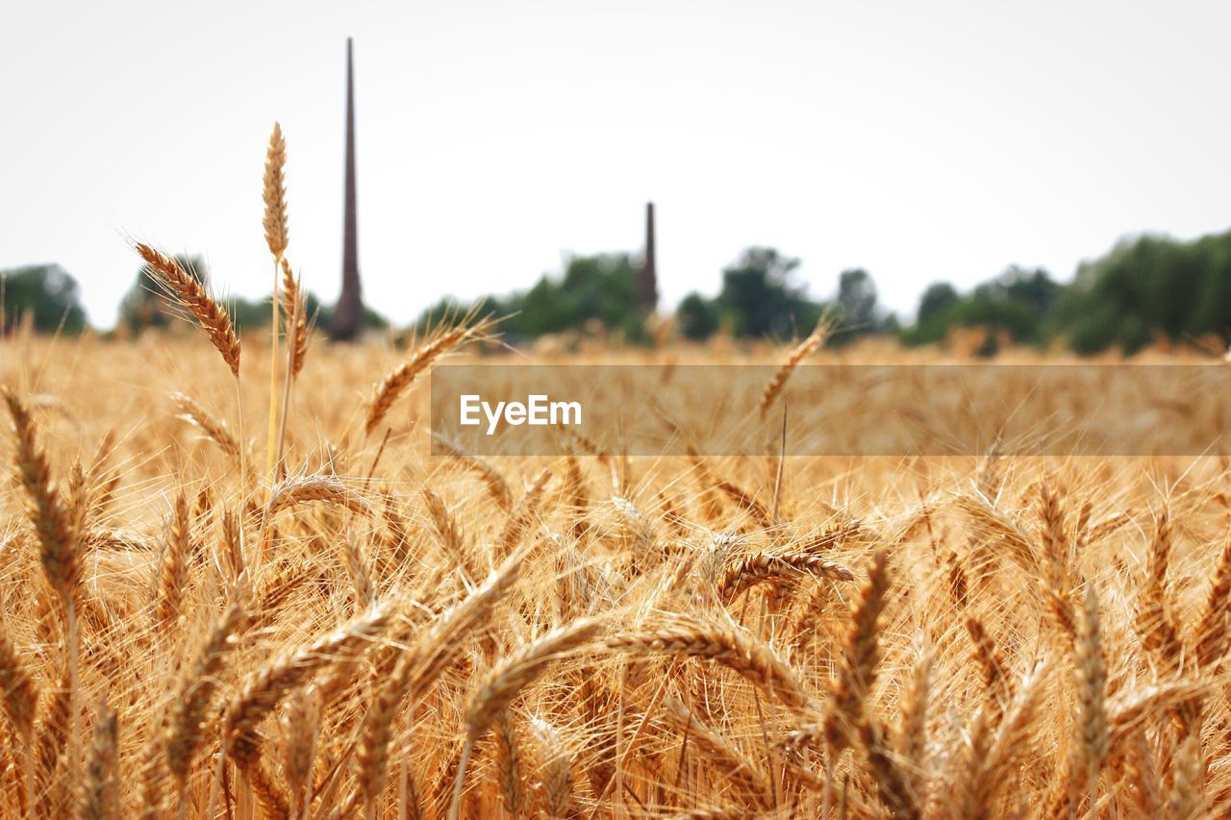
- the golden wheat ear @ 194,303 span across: 15 millimeters
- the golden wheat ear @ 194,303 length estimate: 85 millimeters
